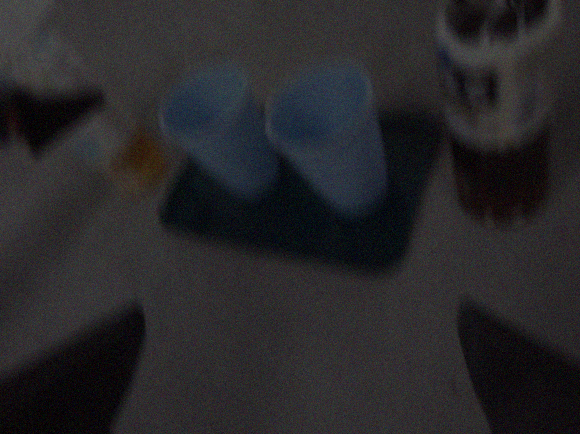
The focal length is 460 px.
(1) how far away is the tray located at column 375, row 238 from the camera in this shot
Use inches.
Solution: 15.1 in
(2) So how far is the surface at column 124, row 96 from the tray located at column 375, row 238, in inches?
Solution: 17.3 in
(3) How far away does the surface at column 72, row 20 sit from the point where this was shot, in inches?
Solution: 32.7 in
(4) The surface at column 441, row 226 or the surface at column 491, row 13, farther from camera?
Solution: the surface at column 441, row 226
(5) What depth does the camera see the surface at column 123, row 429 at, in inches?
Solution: 15.3 in
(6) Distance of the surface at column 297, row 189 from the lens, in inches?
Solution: 17.4 in
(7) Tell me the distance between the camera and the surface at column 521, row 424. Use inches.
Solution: 3.7 in
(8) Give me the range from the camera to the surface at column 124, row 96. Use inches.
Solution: 25.4 in
